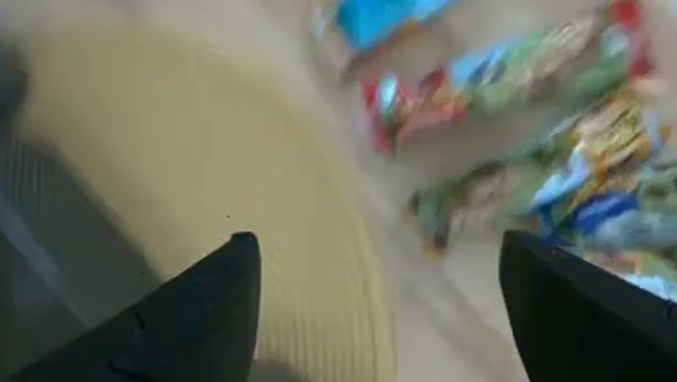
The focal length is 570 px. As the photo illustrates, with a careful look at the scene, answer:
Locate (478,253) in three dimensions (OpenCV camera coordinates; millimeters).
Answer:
(68, 30, 281)

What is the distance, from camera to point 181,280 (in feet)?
0.27

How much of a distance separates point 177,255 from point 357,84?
0.447ft

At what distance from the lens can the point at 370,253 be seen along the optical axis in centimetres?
29.3

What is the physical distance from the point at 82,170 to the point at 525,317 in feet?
0.98

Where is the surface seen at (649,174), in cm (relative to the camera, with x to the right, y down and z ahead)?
(13.0, -0.7, 24.0)

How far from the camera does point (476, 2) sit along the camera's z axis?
279mm

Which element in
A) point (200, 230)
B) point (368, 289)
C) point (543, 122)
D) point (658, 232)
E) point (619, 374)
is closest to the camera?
point (619, 374)

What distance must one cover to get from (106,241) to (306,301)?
0.11 metres

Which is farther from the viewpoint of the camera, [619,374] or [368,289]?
[368,289]

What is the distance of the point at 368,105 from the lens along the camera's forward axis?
0.901ft

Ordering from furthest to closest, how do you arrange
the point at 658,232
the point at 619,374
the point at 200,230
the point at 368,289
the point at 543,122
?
the point at 200,230, the point at 368,289, the point at 543,122, the point at 658,232, the point at 619,374

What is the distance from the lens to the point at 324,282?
0.30 m

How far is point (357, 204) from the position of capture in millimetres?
294

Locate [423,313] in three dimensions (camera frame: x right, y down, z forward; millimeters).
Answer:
(42, 60, 288)

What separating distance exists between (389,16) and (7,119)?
22.9 centimetres

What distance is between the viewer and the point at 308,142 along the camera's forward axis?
30.0 cm

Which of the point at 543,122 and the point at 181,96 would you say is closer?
the point at 543,122

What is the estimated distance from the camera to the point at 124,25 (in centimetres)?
32.6

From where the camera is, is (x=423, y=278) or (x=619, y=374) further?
(x=423, y=278)

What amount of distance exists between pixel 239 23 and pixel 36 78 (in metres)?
0.13

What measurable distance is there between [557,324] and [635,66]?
20.8 centimetres

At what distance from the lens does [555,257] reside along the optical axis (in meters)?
0.09
